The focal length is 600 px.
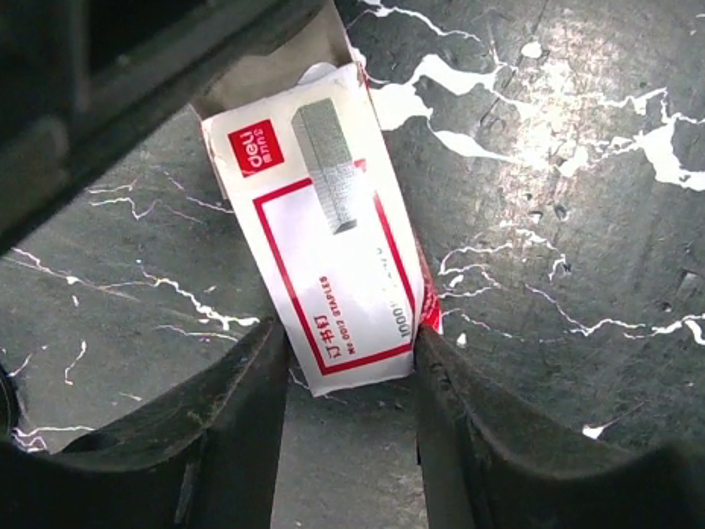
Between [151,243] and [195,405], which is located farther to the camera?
[151,243]

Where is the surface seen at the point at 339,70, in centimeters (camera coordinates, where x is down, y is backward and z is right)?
(-4.1, -12.8, -0.3)

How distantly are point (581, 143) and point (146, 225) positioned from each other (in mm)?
109

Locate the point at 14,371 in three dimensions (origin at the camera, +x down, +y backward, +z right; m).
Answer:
(0.029, -0.158, -0.090)

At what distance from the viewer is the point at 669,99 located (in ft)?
0.461

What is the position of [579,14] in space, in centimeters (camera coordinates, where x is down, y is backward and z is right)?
(-5.8, -13.8, 5.3)

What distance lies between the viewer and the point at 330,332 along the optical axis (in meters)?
0.135

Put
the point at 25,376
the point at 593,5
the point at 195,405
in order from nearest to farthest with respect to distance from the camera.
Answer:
1. the point at 195,405
2. the point at 593,5
3. the point at 25,376

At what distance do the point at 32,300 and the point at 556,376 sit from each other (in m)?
0.138

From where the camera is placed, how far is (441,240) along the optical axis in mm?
148

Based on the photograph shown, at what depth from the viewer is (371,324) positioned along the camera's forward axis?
134mm

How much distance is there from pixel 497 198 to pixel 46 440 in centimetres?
13.6

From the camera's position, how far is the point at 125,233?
0.495 feet

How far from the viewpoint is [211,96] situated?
138 millimetres

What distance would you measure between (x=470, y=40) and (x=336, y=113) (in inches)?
1.54

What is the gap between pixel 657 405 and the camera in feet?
0.504

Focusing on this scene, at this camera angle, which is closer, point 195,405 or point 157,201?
point 195,405

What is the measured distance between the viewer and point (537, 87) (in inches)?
5.56

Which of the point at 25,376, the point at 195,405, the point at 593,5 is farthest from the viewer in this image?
the point at 25,376

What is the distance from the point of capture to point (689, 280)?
0.485ft

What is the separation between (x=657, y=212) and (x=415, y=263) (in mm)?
63
